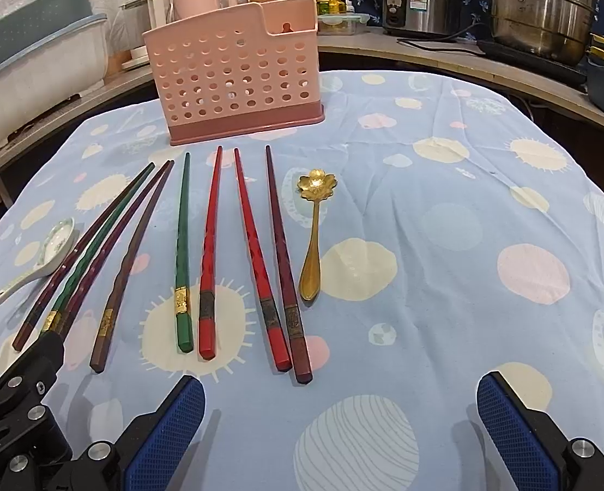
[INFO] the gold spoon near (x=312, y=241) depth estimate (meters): 0.207
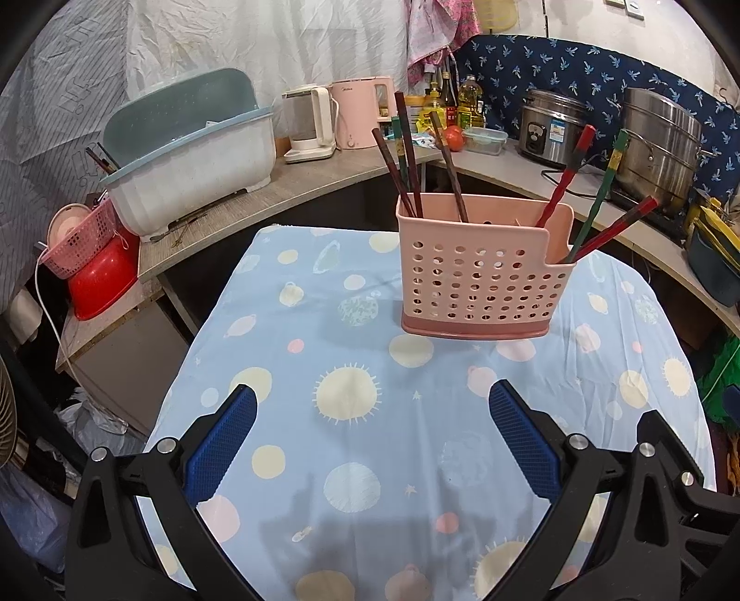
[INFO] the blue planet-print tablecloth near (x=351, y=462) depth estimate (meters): 0.220
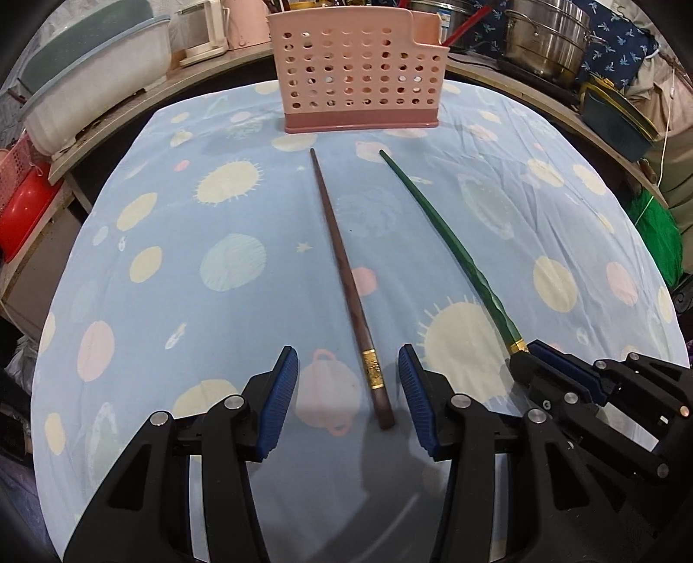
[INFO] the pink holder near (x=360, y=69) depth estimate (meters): 0.205
